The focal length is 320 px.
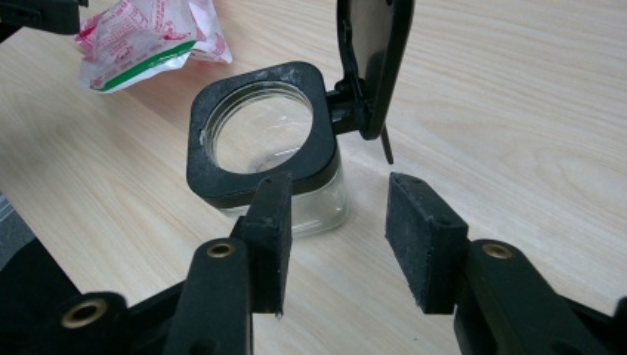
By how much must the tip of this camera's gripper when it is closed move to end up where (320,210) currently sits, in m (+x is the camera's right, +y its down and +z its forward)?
(-0.004, 0.016, 0.106)

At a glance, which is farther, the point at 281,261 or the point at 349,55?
the point at 349,55

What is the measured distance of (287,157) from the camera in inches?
9.65

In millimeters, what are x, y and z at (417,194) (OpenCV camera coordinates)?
(29, 5, 89)

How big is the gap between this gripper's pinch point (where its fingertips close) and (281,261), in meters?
0.042

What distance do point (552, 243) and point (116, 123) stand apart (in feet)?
1.161

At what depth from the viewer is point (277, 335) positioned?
0.624ft

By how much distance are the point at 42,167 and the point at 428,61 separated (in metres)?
0.353

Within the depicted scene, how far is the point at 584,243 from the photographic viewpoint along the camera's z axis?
0.182m

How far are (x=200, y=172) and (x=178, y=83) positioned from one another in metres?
0.195

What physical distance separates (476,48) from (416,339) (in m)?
0.226

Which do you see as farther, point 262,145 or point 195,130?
point 262,145

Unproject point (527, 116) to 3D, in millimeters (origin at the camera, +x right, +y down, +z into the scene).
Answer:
(151, -43, 225)

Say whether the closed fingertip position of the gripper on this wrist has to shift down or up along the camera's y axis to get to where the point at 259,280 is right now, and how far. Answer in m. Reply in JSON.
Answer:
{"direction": "down", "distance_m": 0.017}

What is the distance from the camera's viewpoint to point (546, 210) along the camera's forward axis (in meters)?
0.194

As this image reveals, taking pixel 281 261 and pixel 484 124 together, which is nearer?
pixel 281 261

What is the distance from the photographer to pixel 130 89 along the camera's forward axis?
1.039ft

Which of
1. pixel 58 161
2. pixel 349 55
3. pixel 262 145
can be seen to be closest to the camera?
pixel 349 55

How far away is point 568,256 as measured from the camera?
181mm

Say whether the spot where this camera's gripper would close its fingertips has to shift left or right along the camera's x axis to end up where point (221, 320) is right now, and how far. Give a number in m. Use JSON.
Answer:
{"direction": "left", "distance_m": 0.023}

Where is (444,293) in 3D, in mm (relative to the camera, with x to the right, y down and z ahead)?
(32, 28, 78)

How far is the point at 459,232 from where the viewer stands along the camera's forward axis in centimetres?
7.3

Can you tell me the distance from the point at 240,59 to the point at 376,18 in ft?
0.836

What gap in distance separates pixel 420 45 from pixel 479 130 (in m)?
0.096

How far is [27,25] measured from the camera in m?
0.207

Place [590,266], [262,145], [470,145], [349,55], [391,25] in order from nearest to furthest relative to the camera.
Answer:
[391,25] < [349,55] < [590,266] < [470,145] < [262,145]

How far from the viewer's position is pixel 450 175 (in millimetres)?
215
